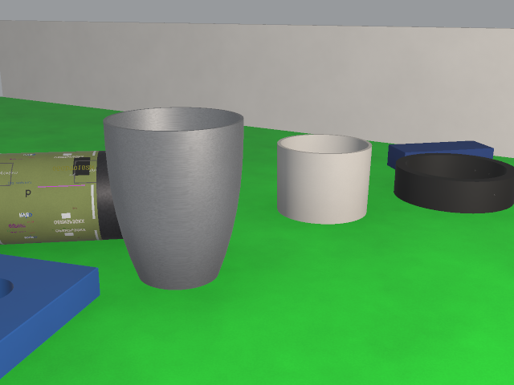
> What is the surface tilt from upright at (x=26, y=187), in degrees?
30°
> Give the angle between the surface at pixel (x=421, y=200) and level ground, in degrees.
90°
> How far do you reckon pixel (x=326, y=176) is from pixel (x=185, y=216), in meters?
0.143 m
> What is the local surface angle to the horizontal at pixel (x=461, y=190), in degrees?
90°
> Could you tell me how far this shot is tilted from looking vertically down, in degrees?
73°
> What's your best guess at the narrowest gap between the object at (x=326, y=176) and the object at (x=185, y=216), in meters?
0.080 m
